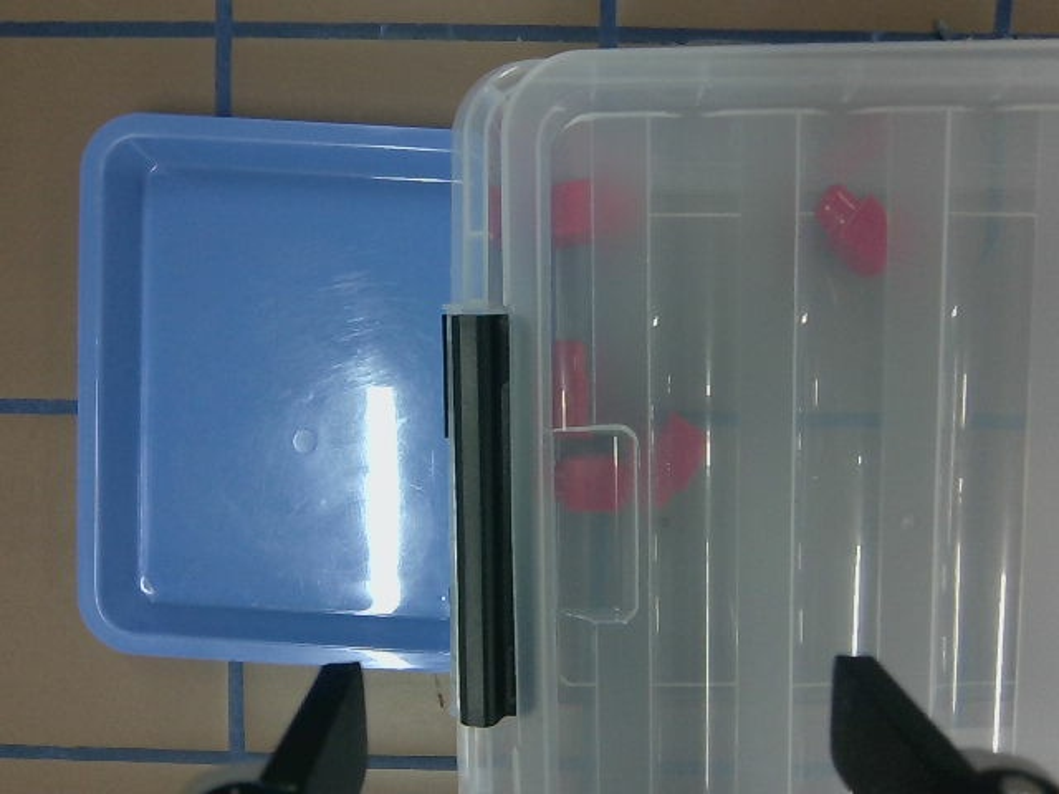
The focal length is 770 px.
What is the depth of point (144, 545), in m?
0.490
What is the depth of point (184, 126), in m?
0.447
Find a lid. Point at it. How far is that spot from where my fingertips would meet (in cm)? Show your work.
Where the fingertips would meet: at (593, 675), depth ≈ 16.0 cm
Lid: at (262, 480), depth ≈ 48.8 cm
Ahead = object depth − fingertip depth = 48.8 − 16.0 = 32.8 cm
Right of the fingertips ≈ -18.5 cm
Down from the fingertips ≈ -0.6 cm
Distance = √(ahead² + right² + down²) = √(32.8² + (-18.5)² + (-0.6)²) = 37.7 cm
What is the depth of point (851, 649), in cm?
42.1
